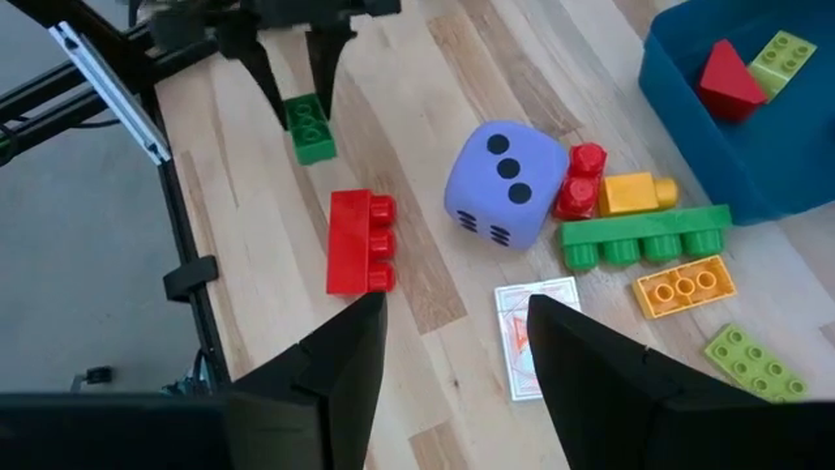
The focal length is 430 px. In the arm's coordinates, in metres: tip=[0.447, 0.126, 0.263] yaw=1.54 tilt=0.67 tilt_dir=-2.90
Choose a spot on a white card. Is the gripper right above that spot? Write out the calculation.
White card: pixel (516, 338)
Spot straight below the gripper: (494, 346)
Gap right in the image ≈ 0.019 m
Gap up in the image ≈ 0.005 m
Image right, in the arm's axes = (cos(yaw), sin(yaw)) = (cos(1.54), sin(1.54)) = (0.031, 1.000)
Image up, in the arm's axes = (-sin(yaw), cos(yaw)) = (-1.000, 0.031)
Move = gap right * image right + gap up * image up = 0.019 * (0.031, 1.000) + 0.005 * (-1.000, 0.031) = (-0.004, 0.019) m
Target = tip + move = (0.447, 0.126) + (-0.004, 0.019) = (0.443, 0.145) m
Length of the move = sqrt((-0.004)^2 + 0.019^2) = 0.019 m
Lined up (within 0.02 m)? 0.019 < 0.02, so yes
